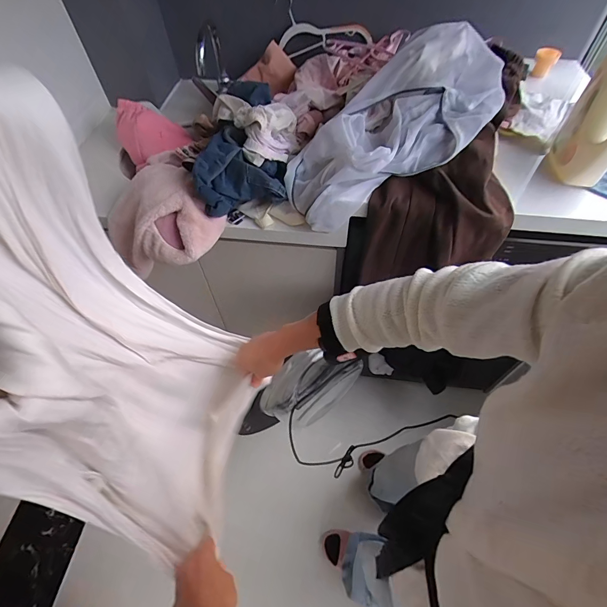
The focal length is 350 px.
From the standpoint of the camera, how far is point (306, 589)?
1.099 meters

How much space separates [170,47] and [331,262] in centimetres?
92.6

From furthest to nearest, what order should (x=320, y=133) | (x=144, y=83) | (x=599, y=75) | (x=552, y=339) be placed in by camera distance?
(x=144, y=83), (x=320, y=133), (x=599, y=75), (x=552, y=339)

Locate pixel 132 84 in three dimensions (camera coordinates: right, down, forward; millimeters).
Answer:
(-516, -660, 1065)

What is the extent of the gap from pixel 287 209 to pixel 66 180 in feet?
1.581

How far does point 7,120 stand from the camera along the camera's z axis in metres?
0.329

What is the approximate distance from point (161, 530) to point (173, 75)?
1.297 metres

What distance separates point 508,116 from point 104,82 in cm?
111.1

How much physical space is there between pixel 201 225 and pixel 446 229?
51.3cm

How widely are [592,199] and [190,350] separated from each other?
83.2 cm

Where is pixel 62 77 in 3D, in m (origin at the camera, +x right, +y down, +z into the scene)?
(-0.679, -0.637, 0.998)

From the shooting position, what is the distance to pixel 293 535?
46.38 inches

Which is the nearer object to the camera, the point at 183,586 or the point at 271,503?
the point at 183,586

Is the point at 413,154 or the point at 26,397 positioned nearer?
the point at 26,397

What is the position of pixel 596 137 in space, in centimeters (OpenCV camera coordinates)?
(55.6, -31.6, 67.3)

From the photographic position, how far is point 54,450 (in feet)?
1.239

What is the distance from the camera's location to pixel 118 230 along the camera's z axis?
0.839 meters

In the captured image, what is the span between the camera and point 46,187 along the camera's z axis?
0.392m

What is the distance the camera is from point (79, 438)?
387 millimetres

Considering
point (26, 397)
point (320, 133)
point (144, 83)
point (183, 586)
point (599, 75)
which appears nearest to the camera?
point (26, 397)

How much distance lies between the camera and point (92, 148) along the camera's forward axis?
3.508 ft

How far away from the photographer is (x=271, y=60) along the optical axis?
1043mm

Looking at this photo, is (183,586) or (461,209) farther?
(461,209)
